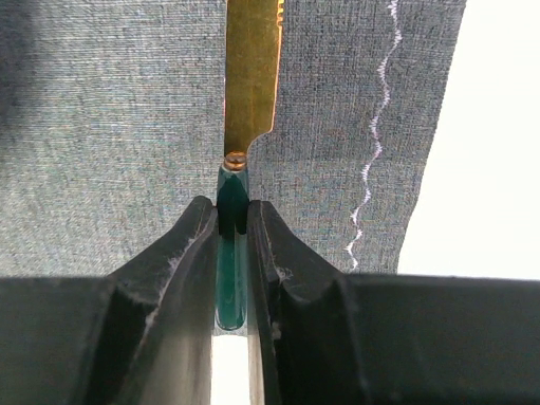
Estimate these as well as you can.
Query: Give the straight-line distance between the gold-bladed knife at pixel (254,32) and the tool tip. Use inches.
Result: 2.5 in in a straight line.
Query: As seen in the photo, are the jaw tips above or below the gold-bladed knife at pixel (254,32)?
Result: In the photo, the jaw tips are below the gold-bladed knife at pixel (254,32).
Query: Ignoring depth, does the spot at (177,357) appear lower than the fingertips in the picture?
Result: Yes.
